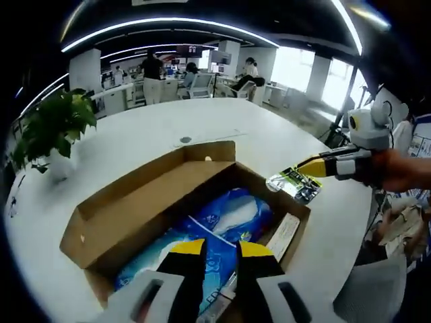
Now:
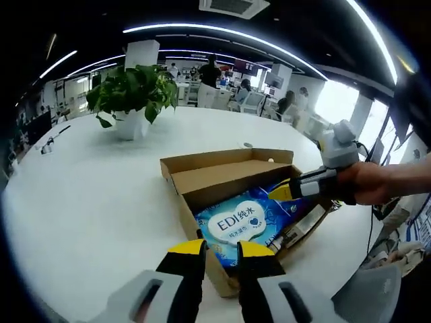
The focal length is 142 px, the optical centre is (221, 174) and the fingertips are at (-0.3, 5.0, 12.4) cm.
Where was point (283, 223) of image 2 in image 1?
[231, 263]
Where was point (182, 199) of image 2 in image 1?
[85, 276]
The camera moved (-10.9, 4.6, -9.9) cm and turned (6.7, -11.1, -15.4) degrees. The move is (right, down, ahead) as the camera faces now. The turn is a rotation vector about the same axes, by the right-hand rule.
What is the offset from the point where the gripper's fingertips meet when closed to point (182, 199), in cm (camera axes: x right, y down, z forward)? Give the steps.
Same point in image 1: (85, 276)
Lens distortion: too large to triangulate
Depth ~ 18.9 cm
Right of the camera ~ -5.4 cm
Down from the camera ~ 3.4 cm
From the fingertips = (right, down, depth) - fingertips = (-5.4, 3.4, 18.9) - (-0.3, 5.0, 12.4) = (-5.1, -1.6, 6.5) cm
Is that point where the fingertips would close? no
